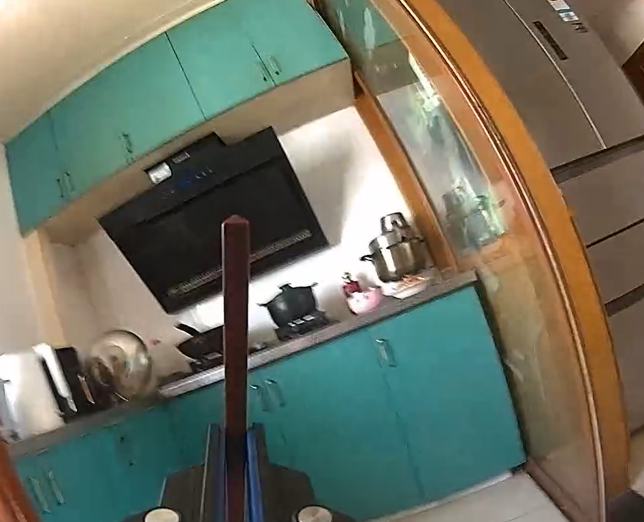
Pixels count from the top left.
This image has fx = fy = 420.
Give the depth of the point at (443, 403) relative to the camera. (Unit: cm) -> 137.3cm
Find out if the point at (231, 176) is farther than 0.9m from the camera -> yes
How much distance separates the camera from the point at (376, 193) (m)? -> 2.008m
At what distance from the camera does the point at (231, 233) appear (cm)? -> 8.8cm
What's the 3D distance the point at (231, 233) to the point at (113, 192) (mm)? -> 2017mm
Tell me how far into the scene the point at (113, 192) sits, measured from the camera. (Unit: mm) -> 1826mm
